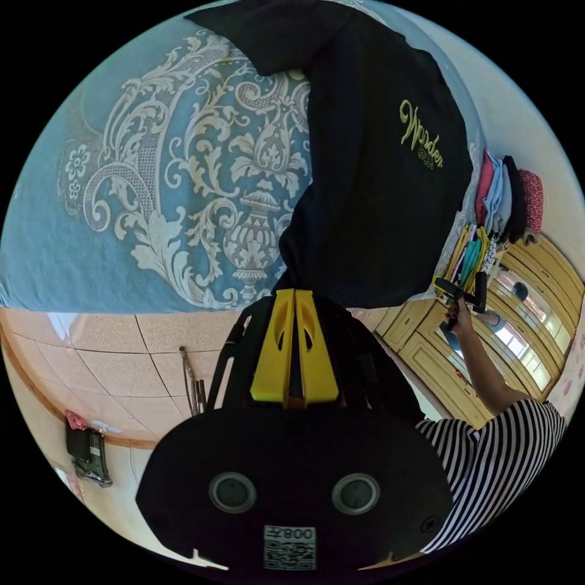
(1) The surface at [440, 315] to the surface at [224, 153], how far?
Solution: They're about 2.014 metres apart.
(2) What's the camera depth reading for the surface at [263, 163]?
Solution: 0.131 metres from the camera.
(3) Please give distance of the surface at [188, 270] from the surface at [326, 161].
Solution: It's about 0.176 metres.
